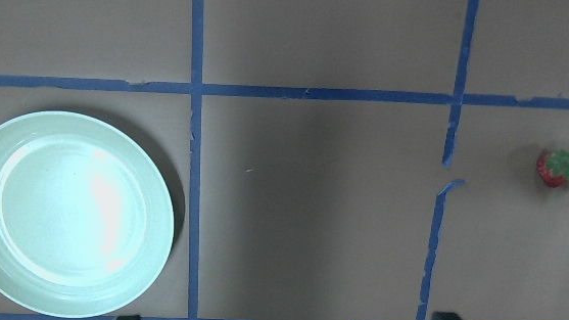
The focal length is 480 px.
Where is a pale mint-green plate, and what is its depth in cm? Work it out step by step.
Position in the image: (65, 218)
Edge pixels: (64, 112), (64, 316)
Span in pixels = 316 - 112 = 204 px
True span ≈ 19.8 cm
Distance from the camera = focal length * true span / span in pixels = 480 * 19.8 / 204 = 46.6 cm
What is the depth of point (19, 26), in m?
0.410
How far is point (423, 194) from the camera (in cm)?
46.3
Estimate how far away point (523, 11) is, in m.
0.417
